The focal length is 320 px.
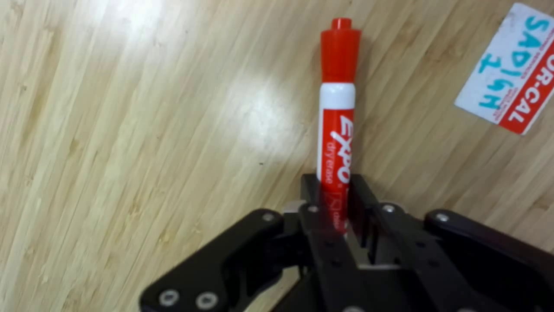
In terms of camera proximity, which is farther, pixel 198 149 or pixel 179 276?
pixel 198 149

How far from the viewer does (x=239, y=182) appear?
0.177 m

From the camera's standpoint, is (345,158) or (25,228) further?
(25,228)

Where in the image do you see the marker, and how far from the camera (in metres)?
(337, 97), 0.142 metres

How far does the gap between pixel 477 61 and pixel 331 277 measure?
13.0 centimetres

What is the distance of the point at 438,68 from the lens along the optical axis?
152mm

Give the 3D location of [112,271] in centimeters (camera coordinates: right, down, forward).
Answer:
(-10.5, 7.3, 20.2)

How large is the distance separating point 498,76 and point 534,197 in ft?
0.217

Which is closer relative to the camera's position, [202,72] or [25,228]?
[202,72]

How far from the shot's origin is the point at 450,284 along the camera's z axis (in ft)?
0.257

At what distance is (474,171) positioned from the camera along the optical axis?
0.532ft

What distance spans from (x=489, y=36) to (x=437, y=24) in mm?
24

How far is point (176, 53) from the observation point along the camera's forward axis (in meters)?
0.164

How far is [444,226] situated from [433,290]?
46 millimetres

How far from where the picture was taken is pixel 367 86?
158mm

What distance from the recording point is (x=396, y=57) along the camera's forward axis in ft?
0.502

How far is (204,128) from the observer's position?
0.564 feet

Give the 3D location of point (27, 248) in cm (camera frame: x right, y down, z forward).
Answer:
(-16.1, 5.9, 20.5)
